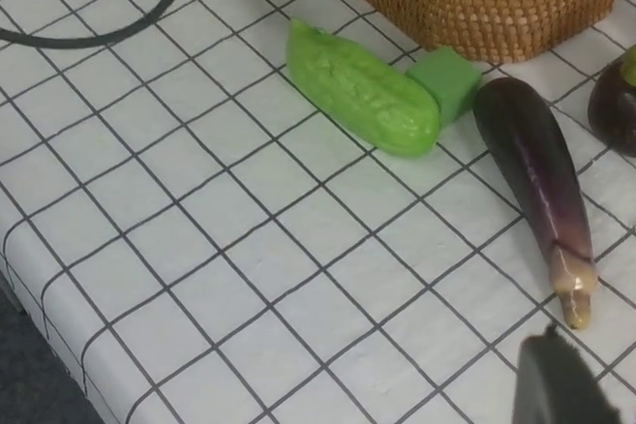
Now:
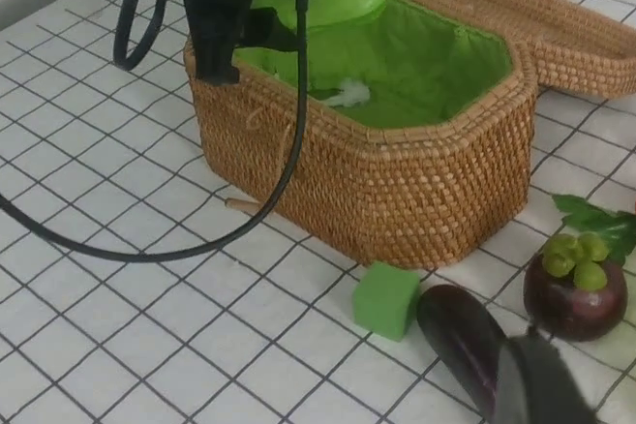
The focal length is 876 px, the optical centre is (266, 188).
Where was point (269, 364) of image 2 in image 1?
[313, 130]
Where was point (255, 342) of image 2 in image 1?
[302, 107]
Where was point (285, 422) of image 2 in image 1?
[321, 187]
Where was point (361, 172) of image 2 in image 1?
out of view
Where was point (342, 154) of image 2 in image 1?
out of view
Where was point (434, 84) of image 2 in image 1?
out of view
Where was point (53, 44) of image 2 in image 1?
out of view
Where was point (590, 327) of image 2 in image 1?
out of view
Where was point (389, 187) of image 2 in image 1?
out of view
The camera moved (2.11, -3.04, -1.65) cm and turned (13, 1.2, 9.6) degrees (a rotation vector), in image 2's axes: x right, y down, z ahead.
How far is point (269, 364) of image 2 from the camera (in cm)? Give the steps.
Same point in image 1: (313, 130)
Lens distortion: small
Without the rotation = (313, 130) rotated by (-13, -1.2, -9.6) degrees = (301, 323)
Shift in y = 323 - 364 = -41 px
Pixels from centre = 323 - 188 = 135 px
Depth = (focal length * move down - pixels from centre * move ahead) / shift = (876 * (-3.04) - 135 * (-1.65)) / (-41) = (-2663.04 - (-222.75)) / (-41) = -2440.29 / (-41) = 59.5 cm
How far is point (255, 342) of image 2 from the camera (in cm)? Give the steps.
Same point in image 1: (302, 107)
Lens distortion: small
Without the rotation = (302, 107) rotated by (-13, -1.2, -9.6) degrees = (286, 302)
Shift in y = 302 - 342 = -40 px
Pixels from centre = 302 - 188 = 114 px
Depth = (focal length * move down - pixels from centre * move ahead) / shift = (876 * (-3.04) - 114 * (-1.65)) / (-40) = (-2663.04 - (-188.1)) / (-40) = -2474.94 / (-40) = 61.9 cm
